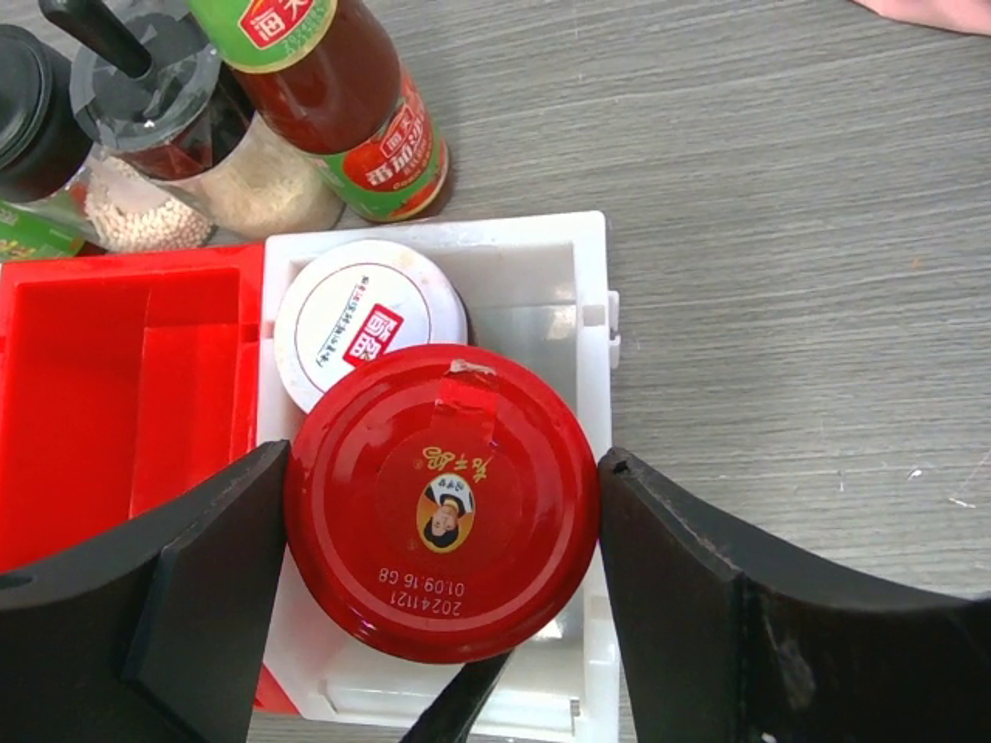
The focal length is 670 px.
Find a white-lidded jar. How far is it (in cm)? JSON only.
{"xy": [372, 302], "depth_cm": 20.8}
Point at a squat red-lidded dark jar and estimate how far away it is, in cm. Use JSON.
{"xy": [440, 488], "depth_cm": 13.4}
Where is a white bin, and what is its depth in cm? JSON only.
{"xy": [522, 267], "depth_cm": 23.6}
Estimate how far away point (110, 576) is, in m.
0.076
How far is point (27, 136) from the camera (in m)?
0.241
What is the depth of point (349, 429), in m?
0.136
